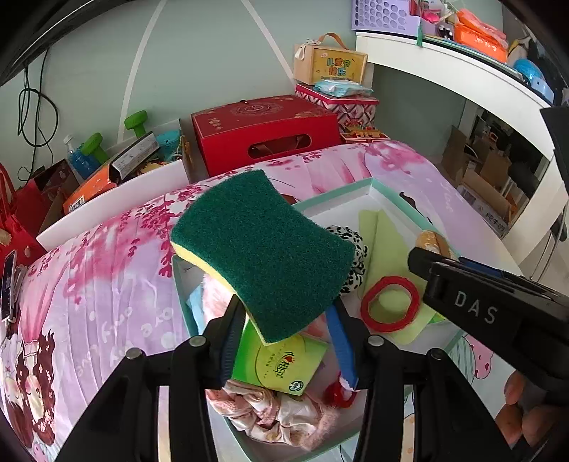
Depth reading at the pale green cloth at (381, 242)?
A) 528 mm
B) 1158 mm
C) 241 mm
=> C)
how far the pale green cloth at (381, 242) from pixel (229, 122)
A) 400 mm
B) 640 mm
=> A)
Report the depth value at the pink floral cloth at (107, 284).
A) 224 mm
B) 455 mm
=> A)
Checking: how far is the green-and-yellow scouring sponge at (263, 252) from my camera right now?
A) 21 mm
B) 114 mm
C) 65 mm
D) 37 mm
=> B)
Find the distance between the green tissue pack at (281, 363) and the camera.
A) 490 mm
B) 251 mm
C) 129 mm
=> C)
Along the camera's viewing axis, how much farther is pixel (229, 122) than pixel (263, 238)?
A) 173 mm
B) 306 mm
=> B)
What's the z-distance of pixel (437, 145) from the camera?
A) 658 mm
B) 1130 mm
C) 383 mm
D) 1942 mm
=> B)
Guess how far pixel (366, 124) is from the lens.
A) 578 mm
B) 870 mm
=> A)
